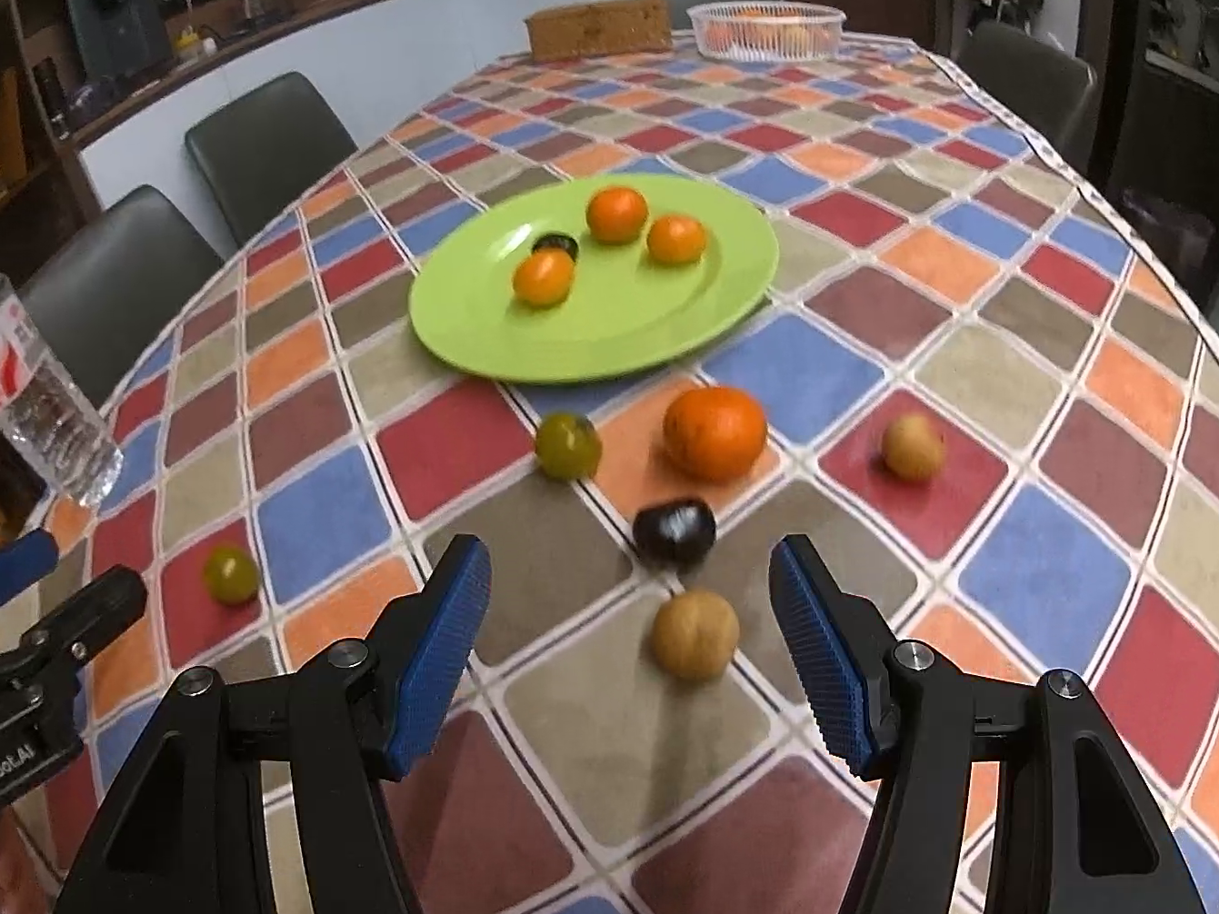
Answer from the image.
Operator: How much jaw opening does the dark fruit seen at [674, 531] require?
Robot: 29 mm
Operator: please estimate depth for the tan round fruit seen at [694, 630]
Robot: 158 mm
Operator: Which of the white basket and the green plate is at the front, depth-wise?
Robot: the green plate
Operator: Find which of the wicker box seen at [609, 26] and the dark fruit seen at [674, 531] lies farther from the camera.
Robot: the wicker box
